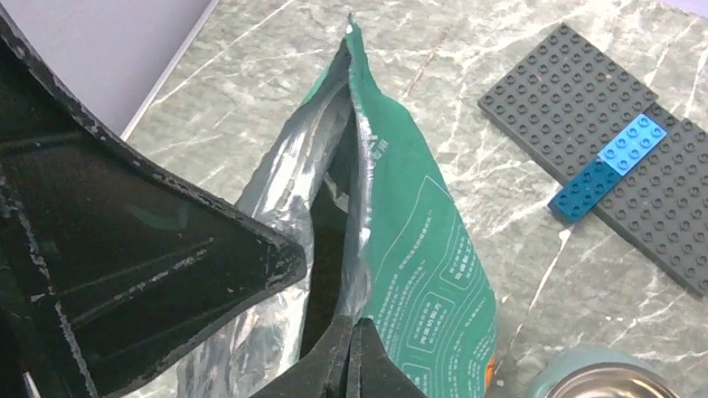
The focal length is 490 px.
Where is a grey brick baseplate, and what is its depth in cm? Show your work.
Position in the image: (568, 98)
Edges: (519, 145), (610, 59)
Apparent span = √((610 − 519)² + (145 − 59)²) = 125 px
Real span ≈ 13.1 cm
Distance from the camera = focal length × real span / apparent span = 490 × 13.1 / 125 = 51.4 cm
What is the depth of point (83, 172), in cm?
10.9
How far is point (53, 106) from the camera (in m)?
0.099
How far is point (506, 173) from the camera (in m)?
0.511
